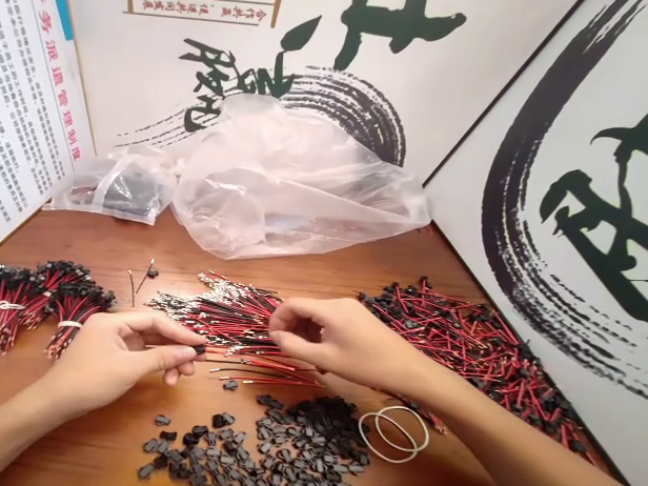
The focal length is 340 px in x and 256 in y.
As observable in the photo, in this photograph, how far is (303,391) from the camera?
0.303 metres

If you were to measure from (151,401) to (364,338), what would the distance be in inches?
7.44

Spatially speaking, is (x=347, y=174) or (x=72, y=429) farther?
(x=347, y=174)

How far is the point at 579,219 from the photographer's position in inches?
18.37

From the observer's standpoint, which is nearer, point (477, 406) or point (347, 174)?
point (477, 406)

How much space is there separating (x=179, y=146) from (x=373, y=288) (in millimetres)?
446

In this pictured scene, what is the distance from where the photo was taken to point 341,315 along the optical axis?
0.248 meters

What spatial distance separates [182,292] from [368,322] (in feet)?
0.684

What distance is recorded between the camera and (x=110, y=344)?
18.6cm

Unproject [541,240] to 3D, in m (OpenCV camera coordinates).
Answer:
(0.227, 0.003, 0.499)

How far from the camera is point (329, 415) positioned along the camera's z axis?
0.952 feet

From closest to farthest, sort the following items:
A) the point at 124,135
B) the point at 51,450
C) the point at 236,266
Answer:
the point at 51,450 < the point at 236,266 < the point at 124,135

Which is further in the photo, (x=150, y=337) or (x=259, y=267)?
(x=259, y=267)

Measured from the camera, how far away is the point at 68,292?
0.830ft

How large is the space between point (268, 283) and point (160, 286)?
5.28 inches

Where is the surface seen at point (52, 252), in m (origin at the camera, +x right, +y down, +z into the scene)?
(-0.326, 0.009, 0.343)

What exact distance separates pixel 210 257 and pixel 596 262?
38.3 cm

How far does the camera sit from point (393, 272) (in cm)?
51.4

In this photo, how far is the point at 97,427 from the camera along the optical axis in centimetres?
20.9

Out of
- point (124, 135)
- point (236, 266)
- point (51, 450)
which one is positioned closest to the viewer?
point (51, 450)

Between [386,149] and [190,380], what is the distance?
0.575m

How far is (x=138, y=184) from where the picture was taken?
47.0 centimetres

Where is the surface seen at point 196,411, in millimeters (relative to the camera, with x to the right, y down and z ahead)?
(-98, 186, 247)
